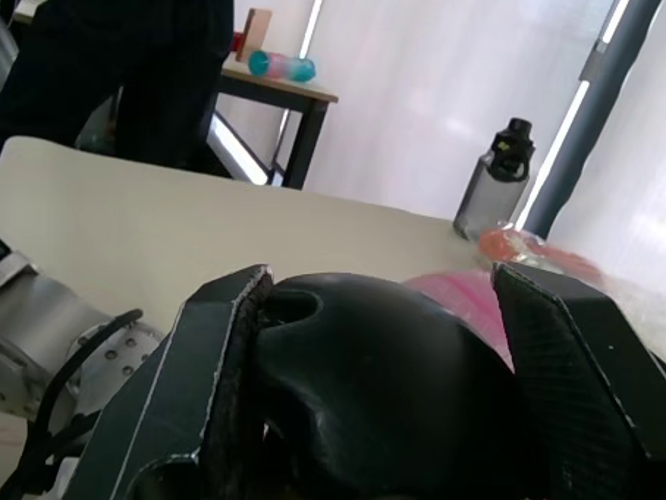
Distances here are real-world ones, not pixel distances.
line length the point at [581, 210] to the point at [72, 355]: 98 cm
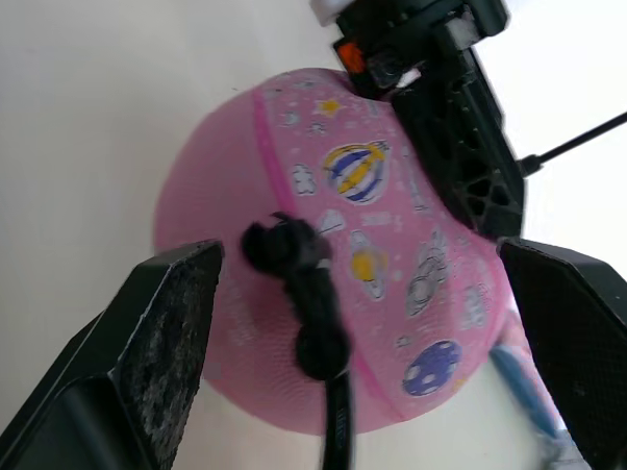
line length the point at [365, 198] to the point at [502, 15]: 8 cm
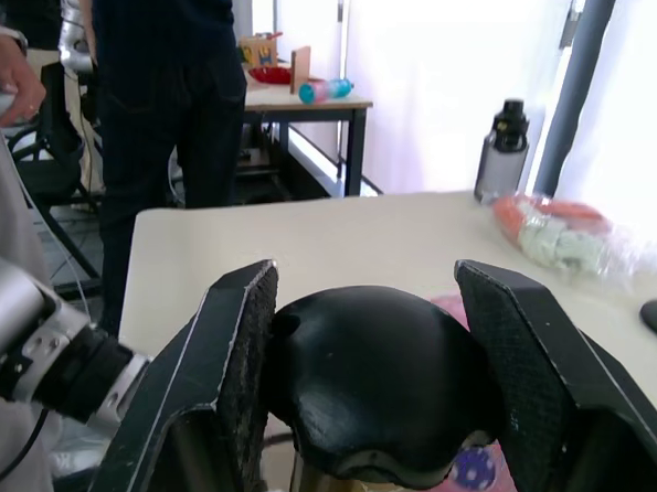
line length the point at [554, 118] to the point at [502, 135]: 23 cm
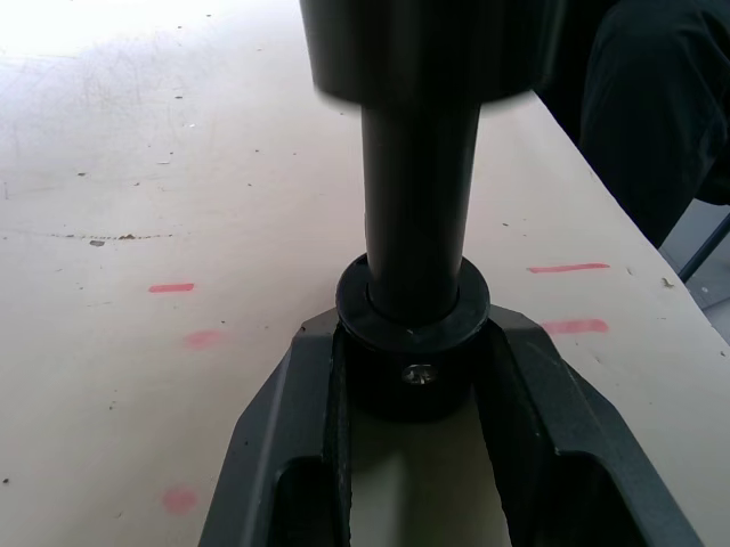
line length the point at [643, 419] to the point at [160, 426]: 10 cm
